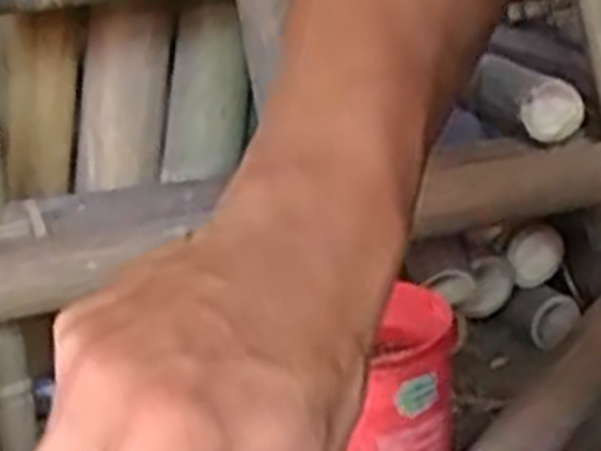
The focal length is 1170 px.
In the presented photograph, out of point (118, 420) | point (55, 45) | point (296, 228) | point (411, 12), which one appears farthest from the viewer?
point (55, 45)

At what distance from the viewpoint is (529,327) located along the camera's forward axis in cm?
113.5

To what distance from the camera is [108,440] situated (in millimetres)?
279

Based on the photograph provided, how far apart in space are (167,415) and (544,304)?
909 millimetres

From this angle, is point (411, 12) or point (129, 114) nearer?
point (411, 12)

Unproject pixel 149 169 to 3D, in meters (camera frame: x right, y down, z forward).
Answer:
(-0.141, -0.052, 1.087)

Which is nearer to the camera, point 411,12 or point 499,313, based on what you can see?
point 411,12

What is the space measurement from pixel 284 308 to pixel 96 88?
76.6 cm

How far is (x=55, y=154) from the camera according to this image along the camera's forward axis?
103.3 cm

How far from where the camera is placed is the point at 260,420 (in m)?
0.288

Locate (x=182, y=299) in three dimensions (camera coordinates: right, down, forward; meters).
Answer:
(-0.031, 0.020, 0.308)

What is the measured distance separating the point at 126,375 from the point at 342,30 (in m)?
0.139

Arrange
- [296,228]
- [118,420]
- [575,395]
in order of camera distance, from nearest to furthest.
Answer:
[118,420]
[296,228]
[575,395]

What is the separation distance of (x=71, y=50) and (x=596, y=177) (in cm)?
46.1

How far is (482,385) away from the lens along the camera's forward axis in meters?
1.115

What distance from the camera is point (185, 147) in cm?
105.5

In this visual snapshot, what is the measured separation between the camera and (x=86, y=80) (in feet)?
3.386

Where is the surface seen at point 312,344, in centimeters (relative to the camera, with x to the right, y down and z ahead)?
(0.3, 3.1, 30.2)

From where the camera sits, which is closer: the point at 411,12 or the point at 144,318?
the point at 144,318

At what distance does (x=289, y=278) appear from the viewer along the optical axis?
312mm

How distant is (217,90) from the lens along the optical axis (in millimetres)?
1048

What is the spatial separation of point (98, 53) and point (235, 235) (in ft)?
2.404
